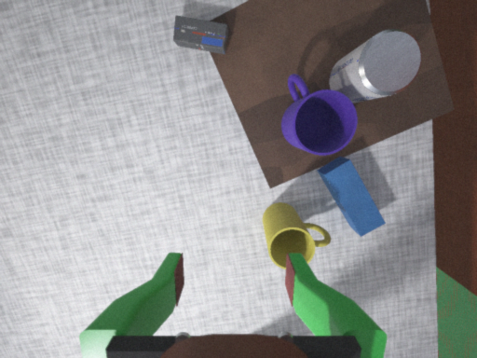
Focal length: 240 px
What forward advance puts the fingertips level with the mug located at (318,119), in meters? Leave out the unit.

0.285

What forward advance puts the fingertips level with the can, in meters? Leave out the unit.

0.179

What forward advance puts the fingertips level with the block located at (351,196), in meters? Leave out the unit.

0.243

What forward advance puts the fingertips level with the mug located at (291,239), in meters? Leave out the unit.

0.257

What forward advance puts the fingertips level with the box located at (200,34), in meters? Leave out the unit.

0.269

